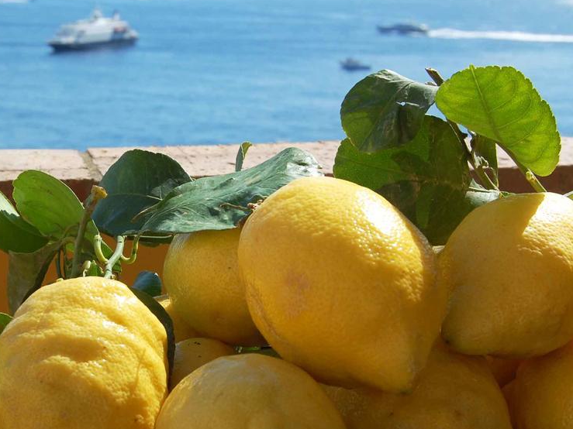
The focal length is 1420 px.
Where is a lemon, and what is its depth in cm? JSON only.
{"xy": [75, 392], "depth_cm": 57.9}
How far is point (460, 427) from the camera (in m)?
0.575
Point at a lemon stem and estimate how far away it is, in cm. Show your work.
Location: (82, 228)
Opposite edges: (71, 276), (96, 186)
Apparent size = √((96 - 71)² + (276 - 186)²) = 93 px
Real size ≈ 4.4 cm
Depth = focal length × real size / apparent size = 1420 × 4.4 / 93 = 67.2 cm
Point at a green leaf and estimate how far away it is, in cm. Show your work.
Location: (226, 195)
Opposite edges: (140, 228), (315, 159)
Apparent size = √((315 - 140)² + (228 - 159)²) = 188 px
Real size ≈ 8.7 cm
Depth = focal length × real size / apparent size = 1420 × 8.7 / 188 = 65.7 cm
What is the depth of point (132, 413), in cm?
58.7
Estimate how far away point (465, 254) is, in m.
0.598
